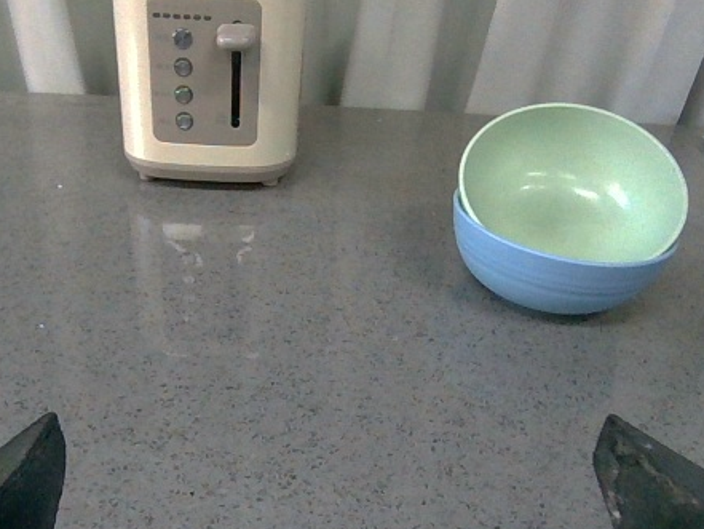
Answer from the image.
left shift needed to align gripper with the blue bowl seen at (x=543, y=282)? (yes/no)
No.
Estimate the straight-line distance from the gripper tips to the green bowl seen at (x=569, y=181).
40.2 centimetres.
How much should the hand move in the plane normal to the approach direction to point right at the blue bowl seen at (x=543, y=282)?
Right: 15.1 centimetres and down: 10.1 centimetres.
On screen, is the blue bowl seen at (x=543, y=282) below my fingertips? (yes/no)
No.
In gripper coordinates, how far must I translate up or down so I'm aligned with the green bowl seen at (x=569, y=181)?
Down: 7.5 centimetres.
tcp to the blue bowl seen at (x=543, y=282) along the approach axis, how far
24.2 centimetres.
